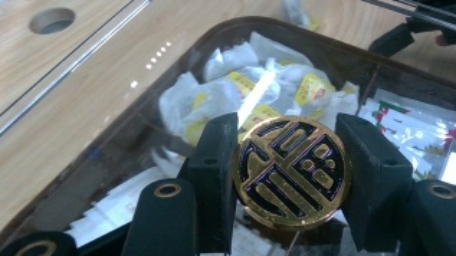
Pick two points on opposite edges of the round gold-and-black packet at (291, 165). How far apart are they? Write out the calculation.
True span ~ 3.5 cm
Edge pixels: (291, 117), (291, 229)
Span in pixels = 229 - 117 = 112 px
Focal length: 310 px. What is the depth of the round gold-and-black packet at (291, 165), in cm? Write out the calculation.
Distance = focal length * true span / span in pixels = 310 * 3.5 / 112 = 9.7 cm
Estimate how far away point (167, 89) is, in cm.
21.3
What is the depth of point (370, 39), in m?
0.33
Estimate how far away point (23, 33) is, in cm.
33.9
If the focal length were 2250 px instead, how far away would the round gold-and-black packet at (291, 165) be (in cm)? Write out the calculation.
Distance = focal length * true span / span in pixels = 2250 * 3.5 / 112 = 70.3 cm
